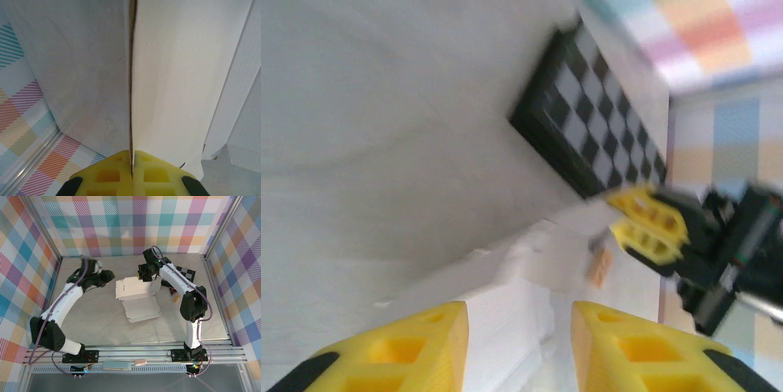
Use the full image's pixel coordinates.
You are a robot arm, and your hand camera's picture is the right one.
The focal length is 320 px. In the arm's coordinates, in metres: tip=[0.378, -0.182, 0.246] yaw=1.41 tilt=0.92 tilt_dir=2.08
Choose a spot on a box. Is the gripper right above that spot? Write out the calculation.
Box: pixel (507, 305)
Spot straight below the gripper: (314, 255)
Error right in the picture ≈ 0.205 m
Error up in the picture ≈ -0.078 m
Picture right, in the arm's axes = (cos(yaw), sin(yaw)) = (cos(1.41), sin(1.41)) = (0.160, 0.987)
Picture up, in the arm's axes = (-sin(yaw), cos(yaw)) = (-0.987, 0.160)
Move = error right × picture right + error up × picture up = 0.205 × (0.160, 0.987) + (-0.078) × (-0.987, 0.160) = (0.110, 0.190) m
Goal = tip + move = (0.378, -0.182) + (0.110, 0.190) = (0.488, 0.008) m
Length of the move = √(0.110² + 0.190²) = 0.220 m
Lined up (within 0.02 m)? 0.220 ≥ 0.02, so no
